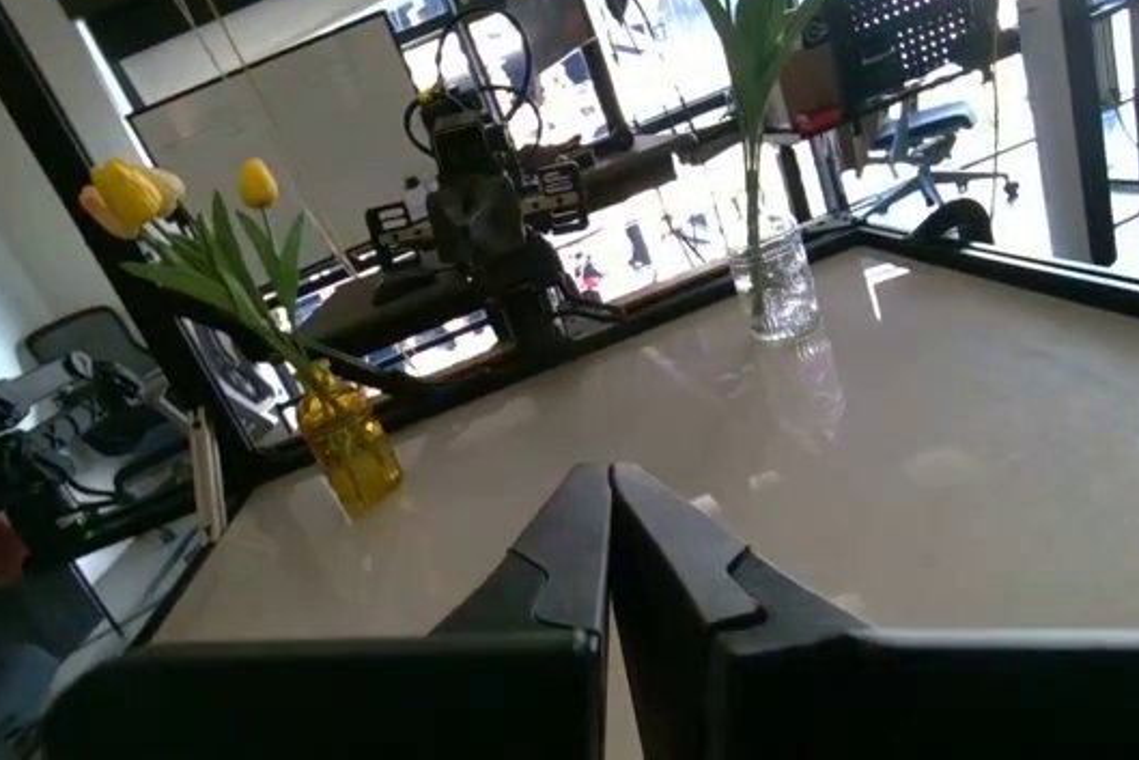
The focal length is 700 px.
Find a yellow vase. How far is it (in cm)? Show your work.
Position in the image: (339, 425)
Endpoints: (310, 367), (376, 500)
Apparent size = sqrt((376 - 310)^2 + (500 - 367)^2) = 148 px
True size: about 13.1 cm
Distance from the camera = focal length * true size / apparent size = 700 * 13.1 / 148 = 62.0 cm
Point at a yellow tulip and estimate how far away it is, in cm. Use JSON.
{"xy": [130, 192], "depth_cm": 49.6}
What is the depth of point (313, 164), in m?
3.187
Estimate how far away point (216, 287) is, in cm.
53.6
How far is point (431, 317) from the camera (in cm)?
115.5
